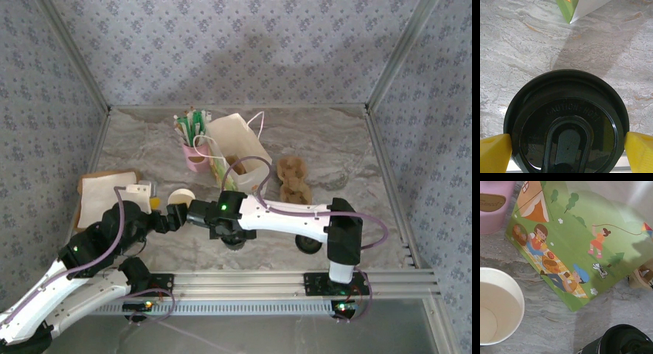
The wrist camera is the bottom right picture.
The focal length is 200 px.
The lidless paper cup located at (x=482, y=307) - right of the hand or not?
No
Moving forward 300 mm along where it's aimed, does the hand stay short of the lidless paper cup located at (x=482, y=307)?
No
